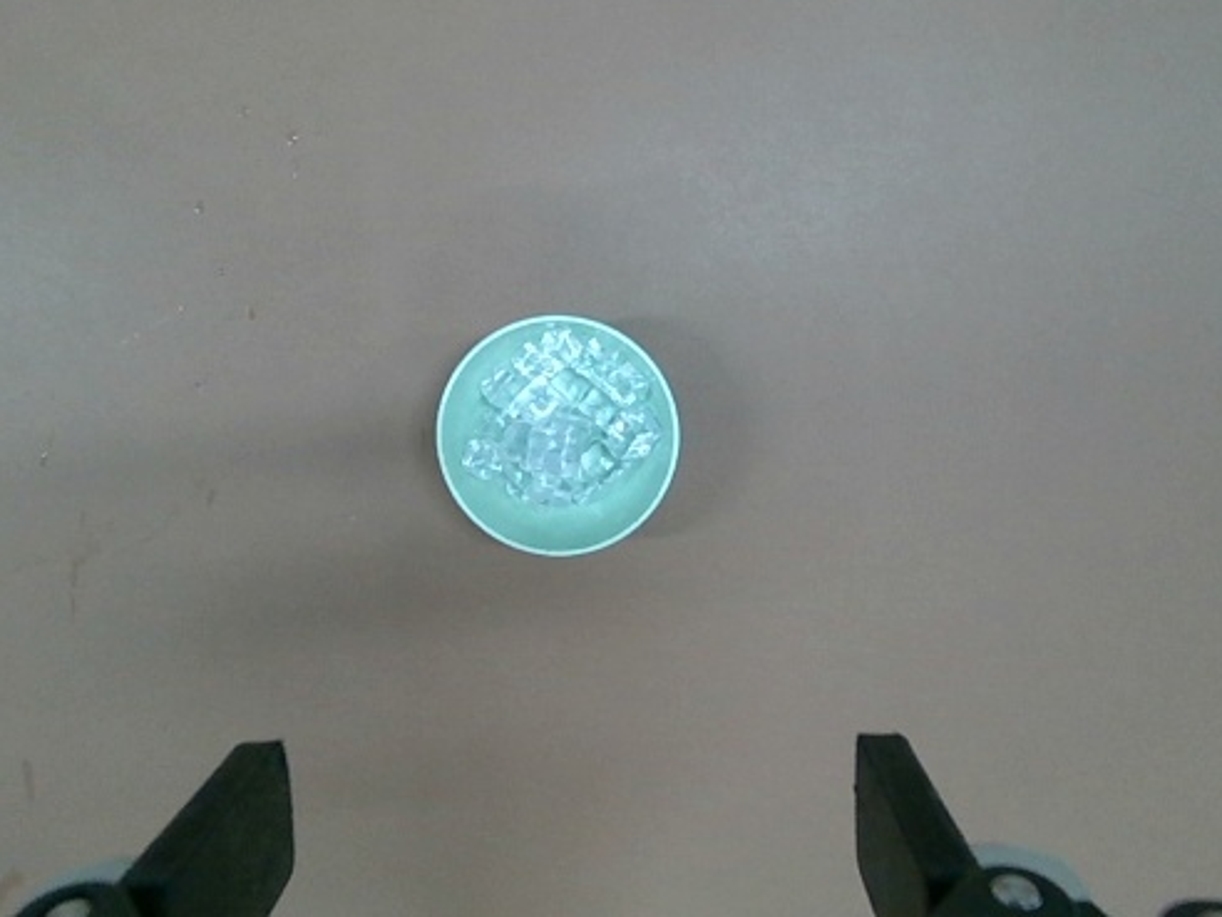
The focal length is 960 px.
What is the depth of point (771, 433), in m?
0.580
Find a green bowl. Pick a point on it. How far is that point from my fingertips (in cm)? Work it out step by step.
Where the fingertips would meet: pixel (573, 754), depth ≈ 16.4 cm
Green bowl: pixel (540, 530), depth ≈ 55.4 cm
Forward = object depth - fingertip depth = 55.4 - 16.4 = 39.0 cm
Right of the fingertips ≈ -4.5 cm
Down from the fingertips ≈ 1.3 cm
Distance = √(forward² + right² + down²) = √(39.0² + (-4.5)² + 1.3²) = 39.3 cm
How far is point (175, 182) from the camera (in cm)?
56.7
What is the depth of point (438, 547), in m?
0.591
